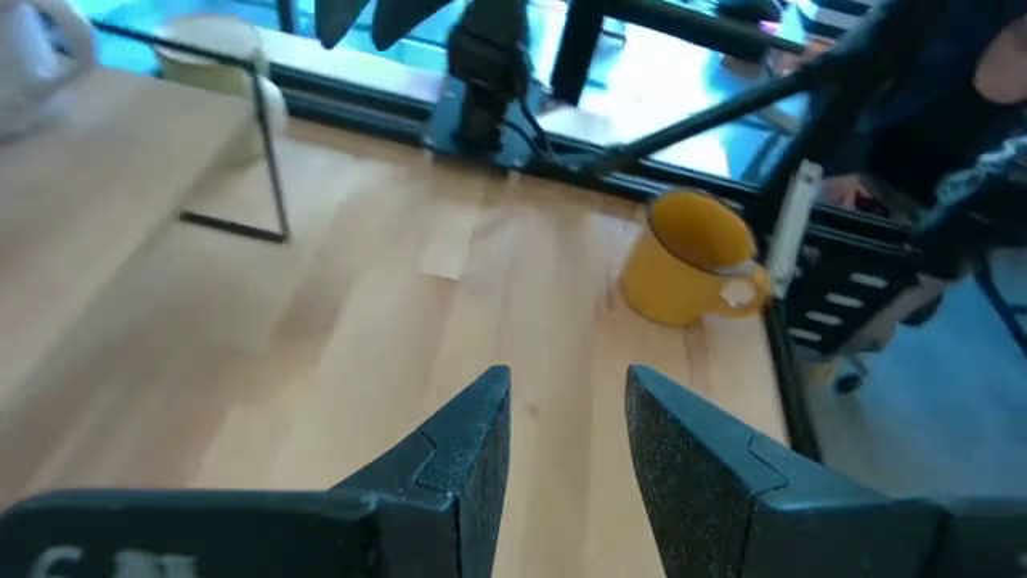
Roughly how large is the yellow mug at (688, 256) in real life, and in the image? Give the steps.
Real span ≈ 12.4 cm
Opposite edges: (625, 267), (755, 246)
Apparent span = √((755 - 625)² + (267 - 246)²) = 132 px
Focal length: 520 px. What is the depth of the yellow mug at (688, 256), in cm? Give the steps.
Depth = focal length · real span / apparent span = 520 · 12.4 / 132 = 48.8 cm
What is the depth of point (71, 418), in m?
0.370
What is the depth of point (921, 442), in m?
1.603
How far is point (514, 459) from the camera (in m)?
0.417
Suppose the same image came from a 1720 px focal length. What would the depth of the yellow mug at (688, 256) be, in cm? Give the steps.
Depth = focal length · real span / apparent span = 1720 · 12.4 / 132 = 161.6 cm
